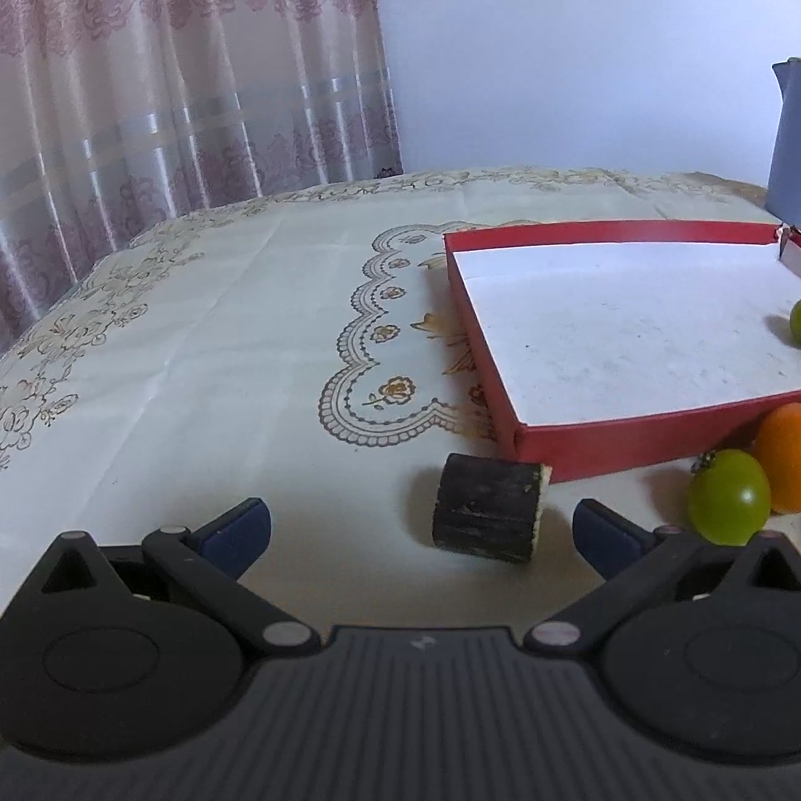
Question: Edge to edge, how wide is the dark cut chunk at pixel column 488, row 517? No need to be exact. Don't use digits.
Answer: Three centimetres

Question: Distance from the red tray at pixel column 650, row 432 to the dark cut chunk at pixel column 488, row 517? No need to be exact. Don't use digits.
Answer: Seven centimetres

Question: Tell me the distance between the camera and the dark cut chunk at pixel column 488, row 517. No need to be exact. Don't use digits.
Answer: Thirteen centimetres

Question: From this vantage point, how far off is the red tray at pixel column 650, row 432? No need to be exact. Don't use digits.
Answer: Fifteen centimetres

